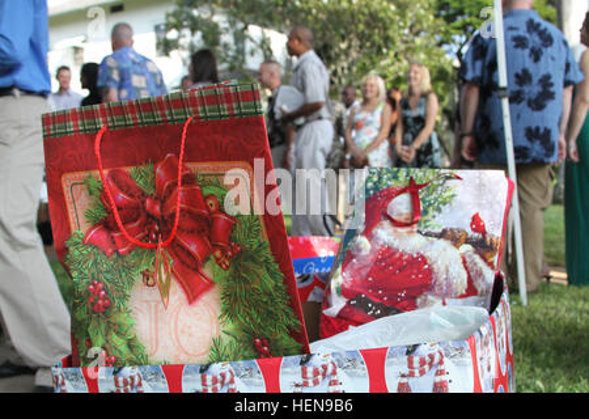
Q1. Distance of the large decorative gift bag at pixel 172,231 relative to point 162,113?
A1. 13.2 centimeters

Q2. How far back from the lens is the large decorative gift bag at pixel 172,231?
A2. 102.4 centimeters

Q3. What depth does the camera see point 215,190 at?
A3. 101.5 centimeters

